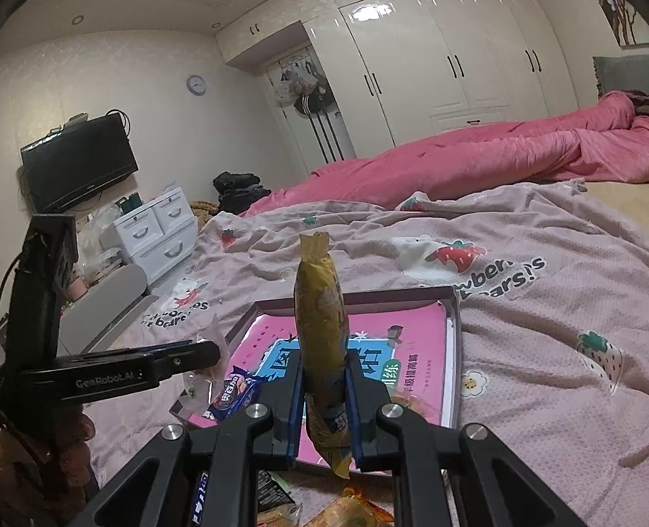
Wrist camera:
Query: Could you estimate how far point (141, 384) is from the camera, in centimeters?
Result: 11.1 cm, roughly.
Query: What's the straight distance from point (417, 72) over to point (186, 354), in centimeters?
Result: Looks like 269.1 cm.
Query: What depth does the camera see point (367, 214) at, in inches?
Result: Looks like 26.0 in.
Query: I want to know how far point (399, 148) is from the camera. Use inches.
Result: Somewhere near 44.2 in.
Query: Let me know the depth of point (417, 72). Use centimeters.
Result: Somewhere near 195.0 cm.
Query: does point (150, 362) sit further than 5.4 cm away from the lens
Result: yes
